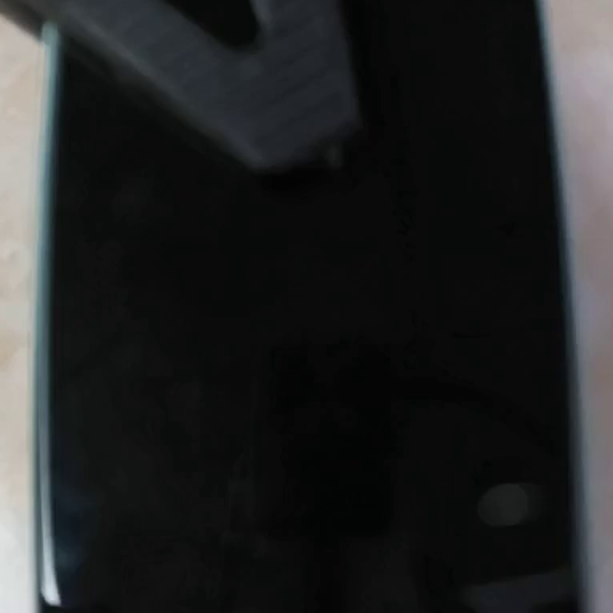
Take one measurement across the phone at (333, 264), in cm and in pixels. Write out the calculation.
True size: about 6.8 cm
Opposite edges: (44, 264), (565, 264)
Size in pixels = 565 - 44 = 521 px
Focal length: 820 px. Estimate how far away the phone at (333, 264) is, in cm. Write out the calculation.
Distance = focal length * true size / size in pixels = 820 * 6.8 / 521 = 10.7 cm
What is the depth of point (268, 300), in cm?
10.3
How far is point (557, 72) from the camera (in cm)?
22.4
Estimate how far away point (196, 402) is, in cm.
10.1
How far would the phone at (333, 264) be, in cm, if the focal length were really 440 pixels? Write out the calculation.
Distance = focal length * true size / size in pixels = 440 * 6.8 / 521 = 5.7 cm
